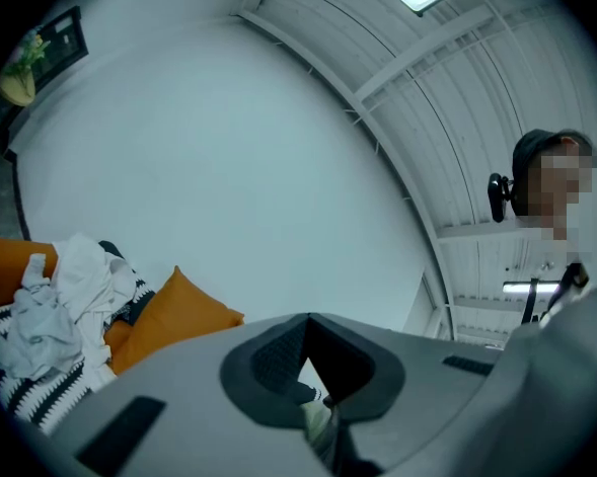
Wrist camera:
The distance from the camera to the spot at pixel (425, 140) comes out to 120.3 centimeters.
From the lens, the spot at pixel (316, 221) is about 100.7 centimeters away.
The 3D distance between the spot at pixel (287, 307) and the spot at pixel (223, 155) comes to 93.3 centimeters.
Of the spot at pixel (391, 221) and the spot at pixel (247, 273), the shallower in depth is the spot at pixel (247, 273).
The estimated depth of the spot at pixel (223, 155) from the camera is 76.5 centimeters.
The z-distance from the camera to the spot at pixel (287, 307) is 82.1 centimeters.
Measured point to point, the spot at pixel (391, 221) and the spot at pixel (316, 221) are 98.3 centimeters apart.
